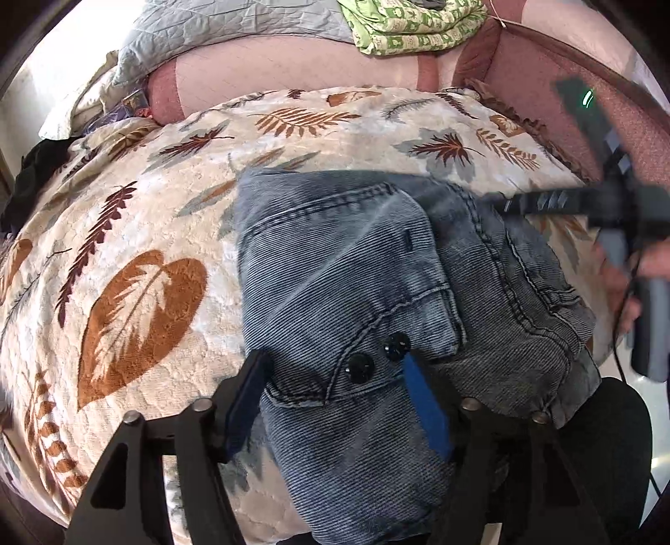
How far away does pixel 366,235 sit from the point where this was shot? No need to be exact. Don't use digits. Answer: thirteen centimetres
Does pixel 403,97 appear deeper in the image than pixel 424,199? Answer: yes
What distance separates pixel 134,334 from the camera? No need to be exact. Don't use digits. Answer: fourteen centimetres
